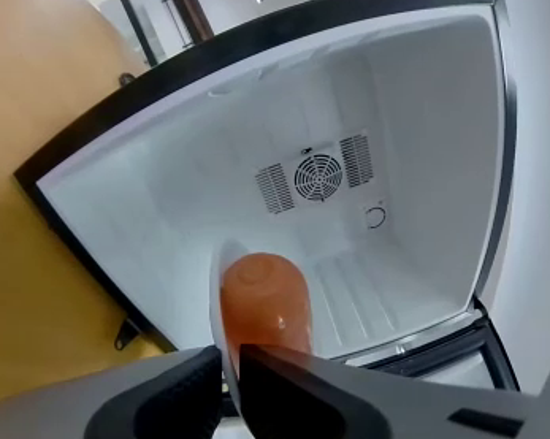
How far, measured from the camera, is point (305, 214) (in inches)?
17.24

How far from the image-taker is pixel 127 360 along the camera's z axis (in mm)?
231

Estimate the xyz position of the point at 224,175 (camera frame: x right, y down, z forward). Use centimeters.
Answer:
(-8.2, -7.4, 38.2)

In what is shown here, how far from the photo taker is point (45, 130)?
0.671 ft

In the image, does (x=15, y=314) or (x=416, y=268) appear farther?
(x=416, y=268)

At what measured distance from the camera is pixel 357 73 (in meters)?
0.328

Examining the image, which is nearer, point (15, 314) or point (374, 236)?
point (15, 314)

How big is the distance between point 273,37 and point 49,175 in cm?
20.4

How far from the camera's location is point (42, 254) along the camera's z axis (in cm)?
16.9

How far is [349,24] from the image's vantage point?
13.1cm

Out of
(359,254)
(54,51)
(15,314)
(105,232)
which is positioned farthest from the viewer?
(359,254)

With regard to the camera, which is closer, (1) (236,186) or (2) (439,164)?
(2) (439,164)

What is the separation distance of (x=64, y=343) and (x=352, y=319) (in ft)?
1.256

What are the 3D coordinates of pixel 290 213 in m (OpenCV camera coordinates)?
(0.029, -0.011, 0.434)

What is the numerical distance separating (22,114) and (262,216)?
1.272ft

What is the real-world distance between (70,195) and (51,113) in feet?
0.550

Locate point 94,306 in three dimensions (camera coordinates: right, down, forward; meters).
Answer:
(-0.202, 0.101, 0.214)

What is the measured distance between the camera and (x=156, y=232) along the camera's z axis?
305 mm

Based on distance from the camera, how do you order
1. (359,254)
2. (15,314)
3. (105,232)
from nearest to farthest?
(15,314) < (105,232) < (359,254)

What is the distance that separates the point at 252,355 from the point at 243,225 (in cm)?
35.0

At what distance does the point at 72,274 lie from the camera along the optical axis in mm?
198

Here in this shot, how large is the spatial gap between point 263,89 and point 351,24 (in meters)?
0.212

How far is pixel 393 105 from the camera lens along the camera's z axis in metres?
0.327
